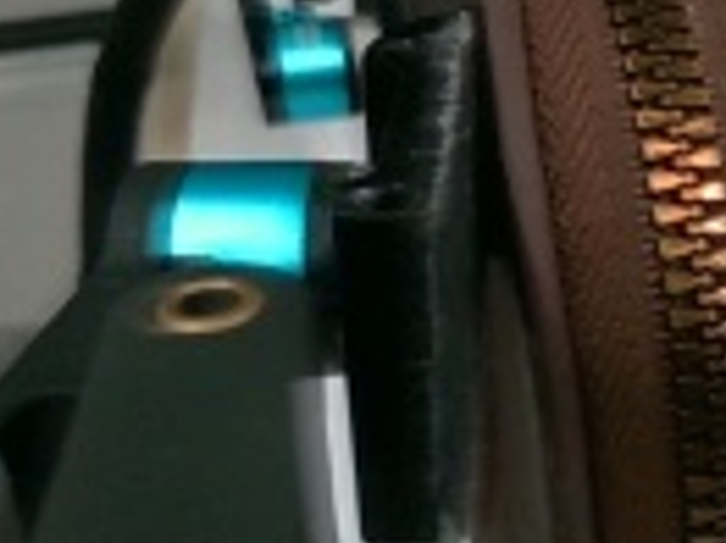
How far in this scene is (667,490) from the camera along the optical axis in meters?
0.10

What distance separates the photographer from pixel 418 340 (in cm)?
8.2

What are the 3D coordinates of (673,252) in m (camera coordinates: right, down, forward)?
(0.024, -0.001, 0.091)

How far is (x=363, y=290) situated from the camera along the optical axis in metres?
0.08

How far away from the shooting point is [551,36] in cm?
9.6

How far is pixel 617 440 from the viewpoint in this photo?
3.70 inches

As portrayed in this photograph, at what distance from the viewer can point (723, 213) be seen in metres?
0.09

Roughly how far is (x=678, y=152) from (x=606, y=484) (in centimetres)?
2.7

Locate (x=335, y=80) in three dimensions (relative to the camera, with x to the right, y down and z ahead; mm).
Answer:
(-4, -31, 196)

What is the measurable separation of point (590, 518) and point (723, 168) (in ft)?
0.10

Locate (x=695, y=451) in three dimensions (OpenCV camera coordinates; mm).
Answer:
(26, 14, 93)

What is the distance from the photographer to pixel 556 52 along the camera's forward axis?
0.10 metres

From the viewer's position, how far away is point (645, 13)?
0.10 m

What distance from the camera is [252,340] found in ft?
0.24
